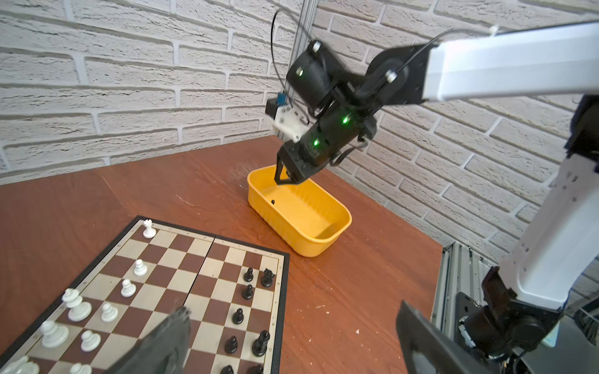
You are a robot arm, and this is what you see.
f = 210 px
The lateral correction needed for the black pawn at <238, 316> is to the left.
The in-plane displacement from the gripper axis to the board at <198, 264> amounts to 0.156 m to the left and 0.166 m down.
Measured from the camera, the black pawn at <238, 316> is 0.297 m away.
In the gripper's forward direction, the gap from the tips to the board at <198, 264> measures 0.206 m.
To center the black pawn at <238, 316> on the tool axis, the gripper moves 0.077 m to the left and 0.189 m down.
